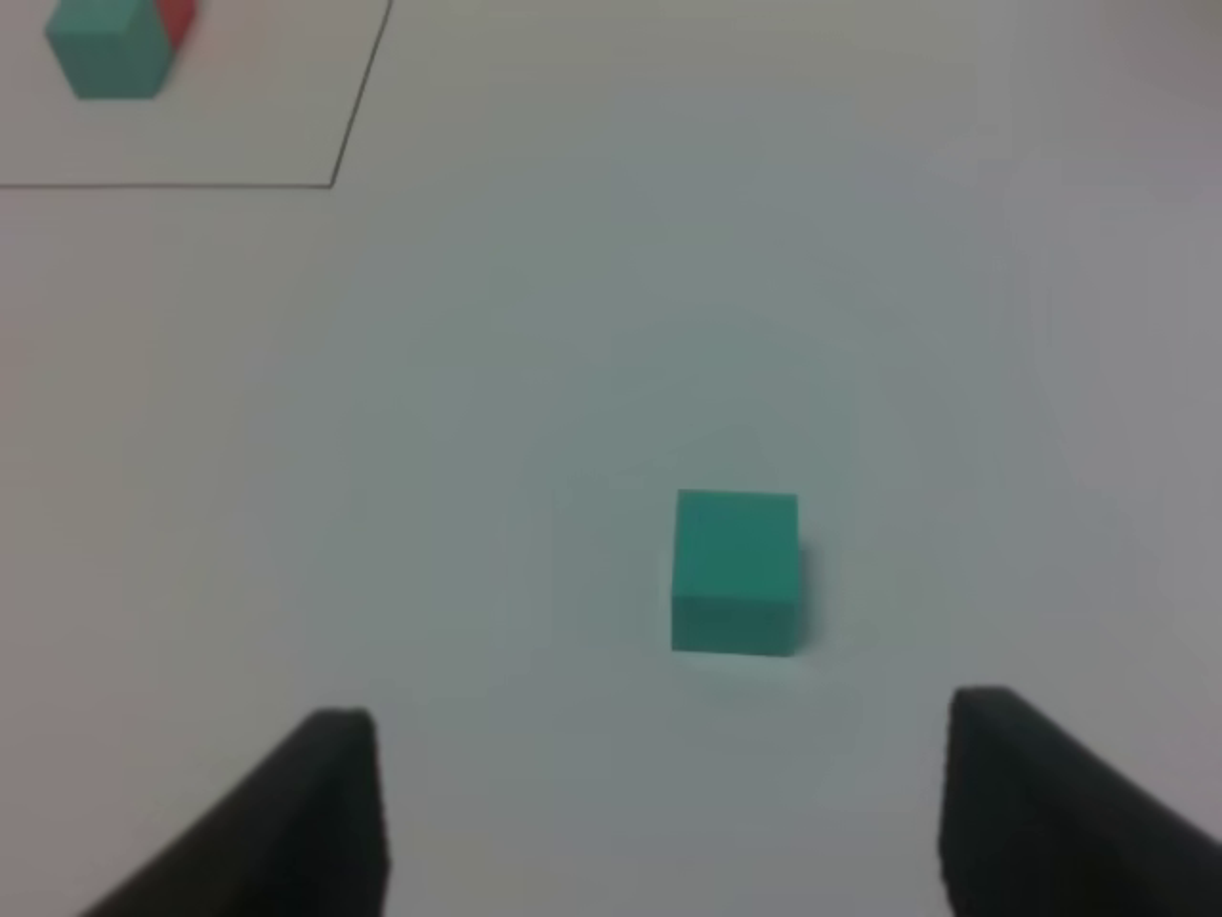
1. If a spotlight sweeping sideways lit the template first and then the teal block at column 736, row 570, which way was it moving, left or right?
Right.
2. With the origin at the teal block at column 736, row 570 and x increasing to the left in the image, is the template's x coordinate positive or negative?
Positive.
3. Does a band rising from the image's bottom edge touch the teal block at column 736, row 570 before it touches the template?
Yes.
4. If the teal block at column 736, row 570 were picked up and set down right beside the template, would it have moved mostly away from the camera or toward the camera?
Away from the camera.
5. Suppose both were swapped for identical balls at the same spots. Which ball would appear larger, the template or the teal block at column 736, row 570?
The teal block.
